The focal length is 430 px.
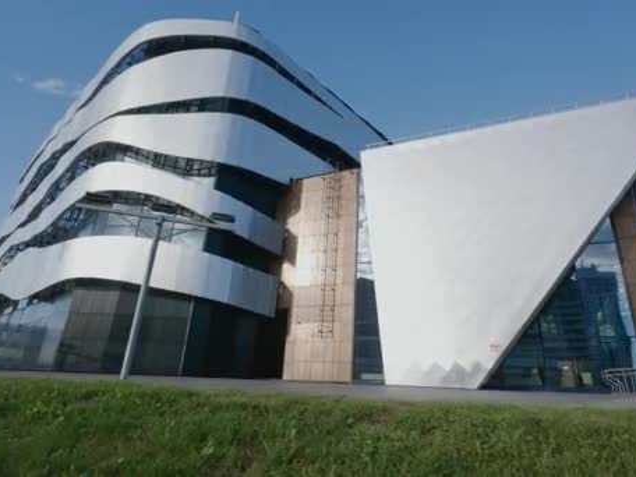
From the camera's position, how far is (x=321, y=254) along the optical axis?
95.0 feet

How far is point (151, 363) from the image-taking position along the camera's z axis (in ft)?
83.2

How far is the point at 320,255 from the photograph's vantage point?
1141 inches

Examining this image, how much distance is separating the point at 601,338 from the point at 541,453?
18.3 meters

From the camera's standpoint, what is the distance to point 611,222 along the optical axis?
21212mm

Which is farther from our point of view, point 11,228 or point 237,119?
point 11,228

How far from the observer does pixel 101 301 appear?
26557 mm

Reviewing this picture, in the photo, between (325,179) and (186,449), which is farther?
(325,179)

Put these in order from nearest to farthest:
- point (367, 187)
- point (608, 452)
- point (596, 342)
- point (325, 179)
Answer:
point (608, 452) < point (596, 342) < point (367, 187) < point (325, 179)

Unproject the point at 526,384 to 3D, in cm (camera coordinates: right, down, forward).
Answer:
(993, 694, 1980)

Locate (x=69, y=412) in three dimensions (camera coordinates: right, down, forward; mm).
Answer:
(-3945, 2761, 7045)

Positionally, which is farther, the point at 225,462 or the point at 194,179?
the point at 194,179

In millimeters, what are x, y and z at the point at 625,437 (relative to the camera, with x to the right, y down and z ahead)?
(4034, 2608, 5378)

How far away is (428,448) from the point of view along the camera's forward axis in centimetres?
546

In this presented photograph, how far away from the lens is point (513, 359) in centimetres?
1990

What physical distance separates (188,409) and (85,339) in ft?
73.0

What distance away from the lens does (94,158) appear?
3422 cm

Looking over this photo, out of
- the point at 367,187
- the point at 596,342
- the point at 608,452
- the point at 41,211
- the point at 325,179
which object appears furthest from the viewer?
the point at 41,211

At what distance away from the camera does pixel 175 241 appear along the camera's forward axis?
28.0m

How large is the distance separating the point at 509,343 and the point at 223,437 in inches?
641

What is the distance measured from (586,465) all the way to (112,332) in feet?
85.1

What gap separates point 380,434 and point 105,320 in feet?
79.7

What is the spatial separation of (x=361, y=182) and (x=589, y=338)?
51.7 ft
